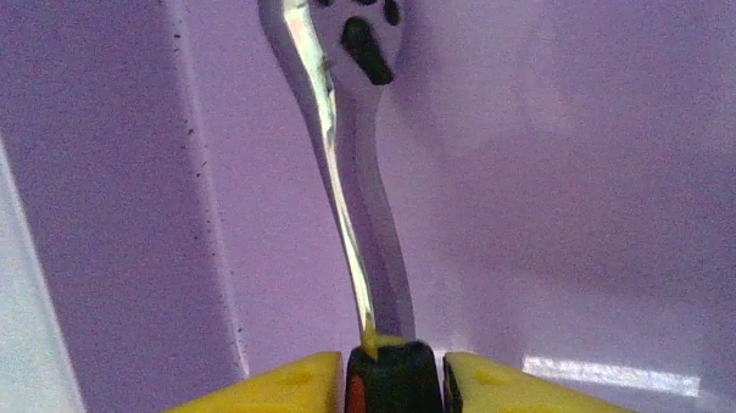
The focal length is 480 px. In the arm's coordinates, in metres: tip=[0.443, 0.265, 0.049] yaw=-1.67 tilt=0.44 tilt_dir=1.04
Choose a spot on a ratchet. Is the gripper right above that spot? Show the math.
Ratchet: pixel (329, 145)
Going straight down, the gripper lands at: (391, 377)
Error right in the picture ~ -0.009 m
Error up in the picture ~ 0.045 m
Picture right, in the arm's axes = (cos(yaw), sin(yaw)) = (cos(-1.67), sin(-1.67)) = (-0.099, -0.995)
Picture up, in the arm's axes = (-sin(yaw), cos(yaw)) = (0.995, -0.099)
Move = error right * picture right + error up * picture up = -0.009 * (-0.099, -0.995) + 0.045 * (0.995, -0.099) = (0.046, 0.004) m
Target = tip + move = (0.443, 0.265) + (0.046, 0.004) = (0.489, 0.269) m
Length of the move = sqrt(0.046**2 + 0.004**2) = 0.046 m
Lined up (within 0.02 m)? 0.046 >= 0.02, so no
